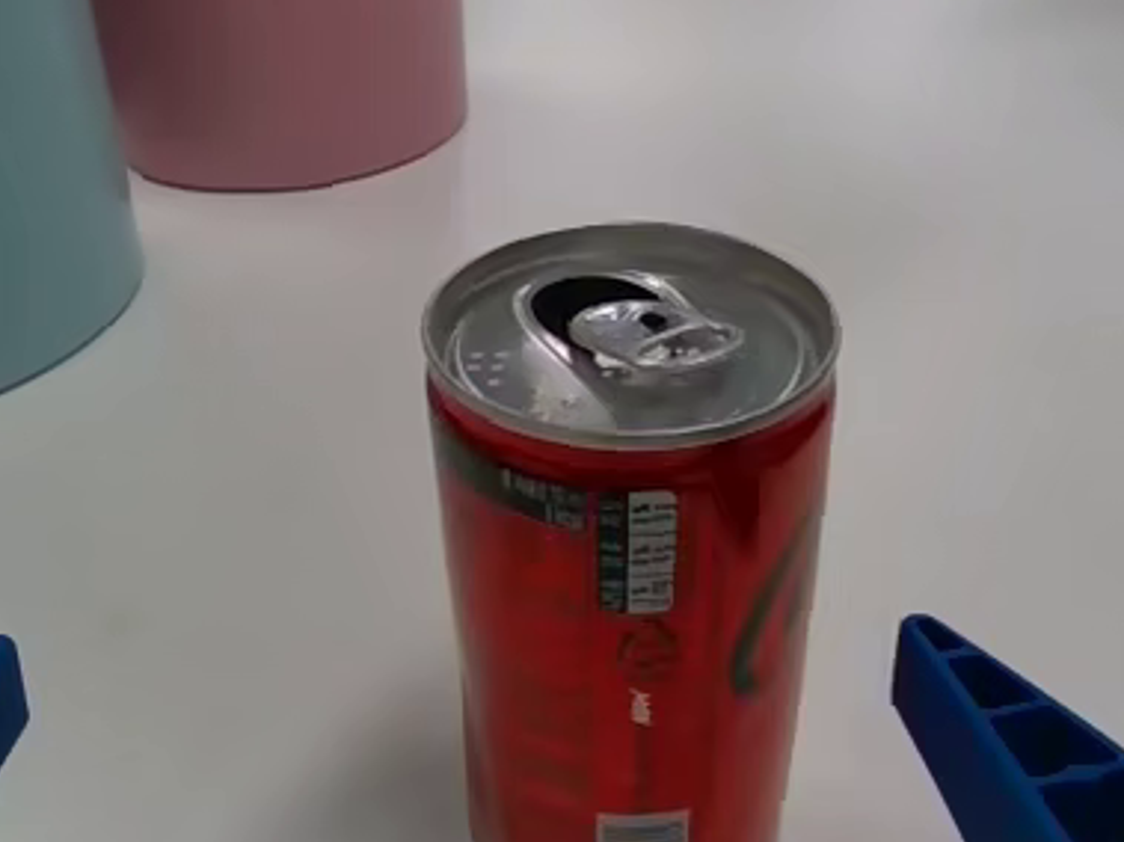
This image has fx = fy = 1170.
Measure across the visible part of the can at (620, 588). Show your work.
True size ≈ 4.7 cm
Edge pixels: (452, 588), (811, 588)
Size in pixels = 811 − 452 = 359 px
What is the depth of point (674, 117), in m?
0.480
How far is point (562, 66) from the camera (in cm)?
54.3
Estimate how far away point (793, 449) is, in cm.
13.5
